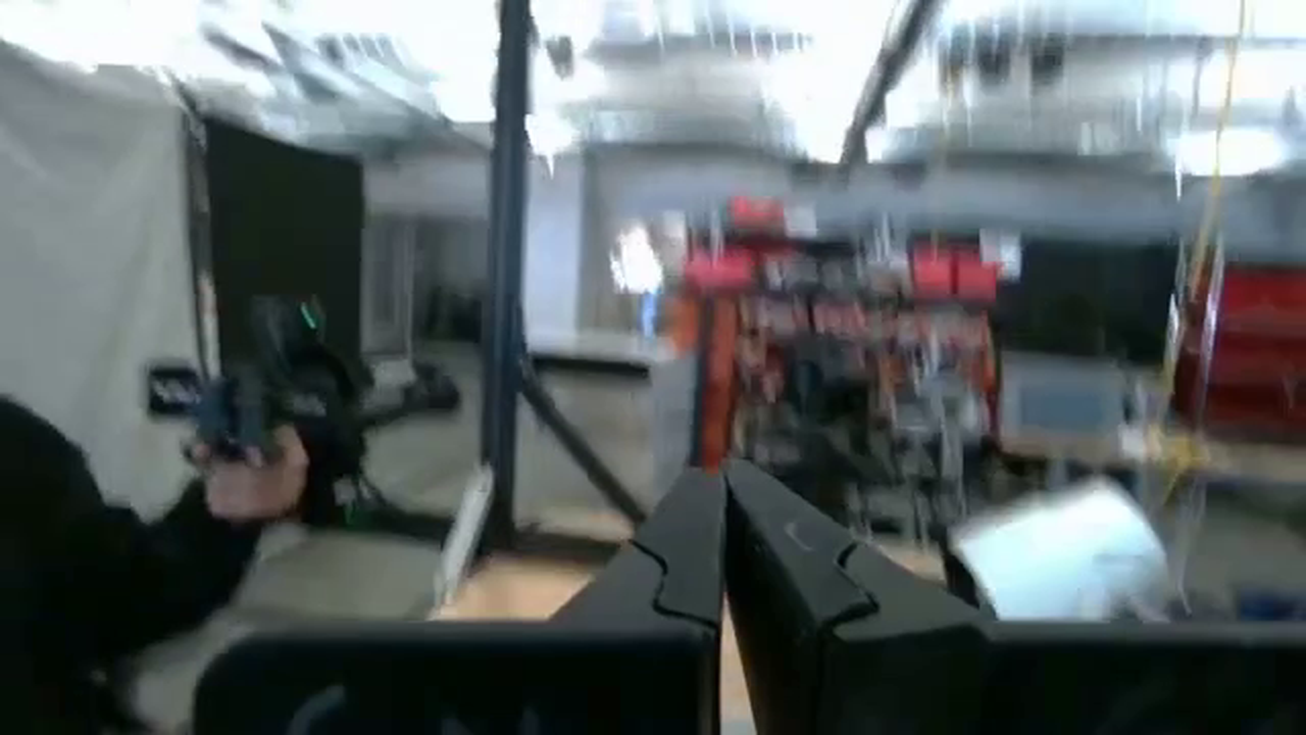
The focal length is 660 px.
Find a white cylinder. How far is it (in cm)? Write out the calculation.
Position in the image: (1064, 554)
Edge pixels: (977, 591), (1152, 528)
Size in pixels = √((1152 - 977)² + (591 - 528)²) = 186 px
Actual size ≈ 15.3 cm
Distance from the camera = focal length · actual size / size in pixels = 660 · 15.3 / 186 = 54.3 cm
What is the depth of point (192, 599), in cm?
65.8
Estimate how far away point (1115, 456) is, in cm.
188.1
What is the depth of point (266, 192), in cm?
224.3
